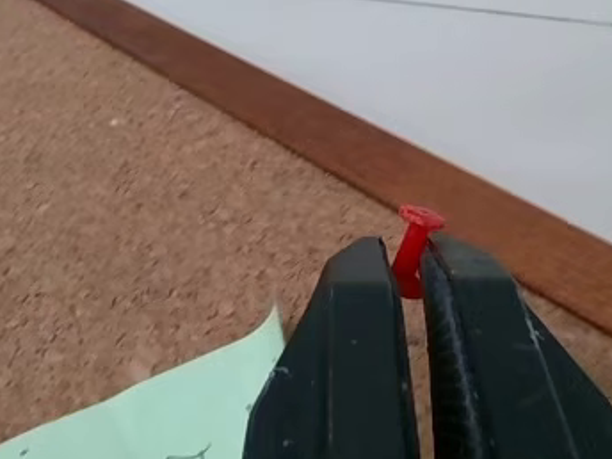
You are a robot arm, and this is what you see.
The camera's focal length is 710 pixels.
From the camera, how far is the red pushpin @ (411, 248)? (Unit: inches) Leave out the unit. 4.0
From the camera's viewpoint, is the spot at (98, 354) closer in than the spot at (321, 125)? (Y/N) Y
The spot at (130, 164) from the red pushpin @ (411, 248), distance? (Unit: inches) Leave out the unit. 4.0
